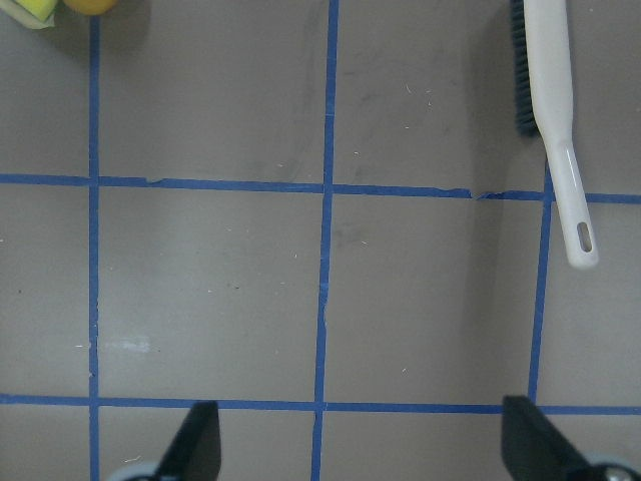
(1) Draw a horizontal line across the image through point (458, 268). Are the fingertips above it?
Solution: no
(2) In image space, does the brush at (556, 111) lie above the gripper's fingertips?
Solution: yes
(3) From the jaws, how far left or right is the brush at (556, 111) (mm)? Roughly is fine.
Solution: right: 204 millimetres
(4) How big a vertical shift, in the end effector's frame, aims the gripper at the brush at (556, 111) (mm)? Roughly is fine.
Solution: up: 150 millimetres
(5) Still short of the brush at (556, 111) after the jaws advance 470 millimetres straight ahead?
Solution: no
